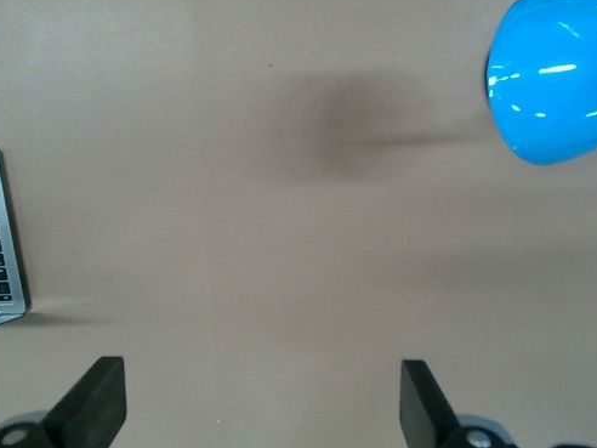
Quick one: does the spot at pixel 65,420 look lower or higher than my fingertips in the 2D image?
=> Lower.
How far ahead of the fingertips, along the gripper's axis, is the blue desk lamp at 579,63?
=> Approx. 12 cm.
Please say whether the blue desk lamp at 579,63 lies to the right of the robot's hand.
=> Yes
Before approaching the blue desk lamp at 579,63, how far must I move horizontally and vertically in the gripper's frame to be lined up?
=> 17 cm right, 12 cm up.
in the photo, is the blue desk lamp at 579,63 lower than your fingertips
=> No.
